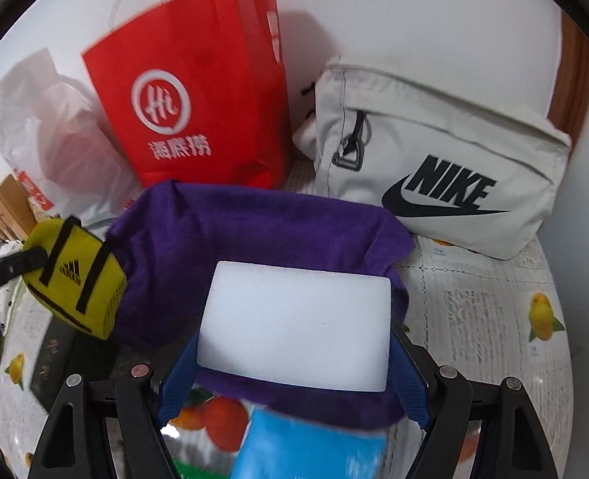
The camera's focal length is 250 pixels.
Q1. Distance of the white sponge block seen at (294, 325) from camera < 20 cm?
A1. yes

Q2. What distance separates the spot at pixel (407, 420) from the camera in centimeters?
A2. 15.1

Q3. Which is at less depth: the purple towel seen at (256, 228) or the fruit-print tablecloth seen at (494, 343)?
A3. fruit-print tablecloth

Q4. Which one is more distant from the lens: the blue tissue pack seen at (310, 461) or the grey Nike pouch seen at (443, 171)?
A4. grey Nike pouch

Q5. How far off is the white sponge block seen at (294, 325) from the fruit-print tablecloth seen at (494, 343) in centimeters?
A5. 22.7

